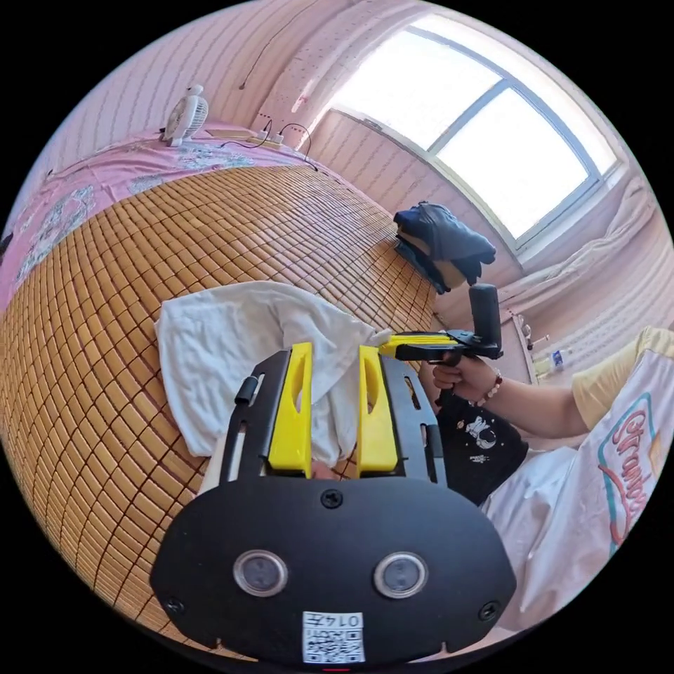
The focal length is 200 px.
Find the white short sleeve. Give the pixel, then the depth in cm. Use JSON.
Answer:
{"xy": [232, 344], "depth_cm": 25.0}

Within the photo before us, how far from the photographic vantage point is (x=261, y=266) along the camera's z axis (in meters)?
0.342

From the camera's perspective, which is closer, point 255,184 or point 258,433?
point 258,433

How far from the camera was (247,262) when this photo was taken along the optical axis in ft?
1.083

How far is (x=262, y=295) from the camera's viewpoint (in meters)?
0.306

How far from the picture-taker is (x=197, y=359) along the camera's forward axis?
0.715ft

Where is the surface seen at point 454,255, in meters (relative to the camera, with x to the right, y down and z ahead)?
(0.376, -0.292, 0.549)

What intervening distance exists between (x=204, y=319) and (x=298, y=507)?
0.283m

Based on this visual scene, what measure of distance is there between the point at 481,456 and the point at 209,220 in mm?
744

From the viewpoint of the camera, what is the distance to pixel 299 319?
11.72 inches

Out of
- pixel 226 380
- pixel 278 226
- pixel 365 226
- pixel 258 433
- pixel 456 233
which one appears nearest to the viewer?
pixel 258 433

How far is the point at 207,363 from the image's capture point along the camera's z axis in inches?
8.76

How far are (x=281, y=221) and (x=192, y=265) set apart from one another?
261 mm

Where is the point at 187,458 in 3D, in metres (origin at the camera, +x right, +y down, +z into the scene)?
(-0.178, 0.133, 0.166)

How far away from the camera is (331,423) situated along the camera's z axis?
0.867 ft

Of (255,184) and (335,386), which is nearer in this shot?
(335,386)

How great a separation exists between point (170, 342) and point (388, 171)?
1655mm

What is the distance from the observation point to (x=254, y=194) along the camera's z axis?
43.4 cm
